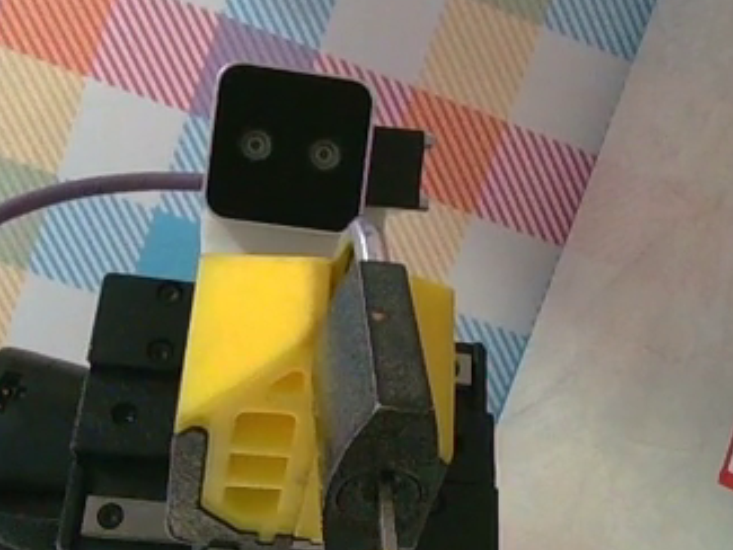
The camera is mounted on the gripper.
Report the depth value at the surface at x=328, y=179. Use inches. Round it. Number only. 9
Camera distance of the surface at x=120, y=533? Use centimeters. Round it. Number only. 20
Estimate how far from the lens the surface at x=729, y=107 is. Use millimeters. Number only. 521
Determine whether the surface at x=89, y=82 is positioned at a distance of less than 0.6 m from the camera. No
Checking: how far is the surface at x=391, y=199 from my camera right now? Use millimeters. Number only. 243
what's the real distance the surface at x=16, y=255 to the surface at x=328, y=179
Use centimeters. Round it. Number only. 61
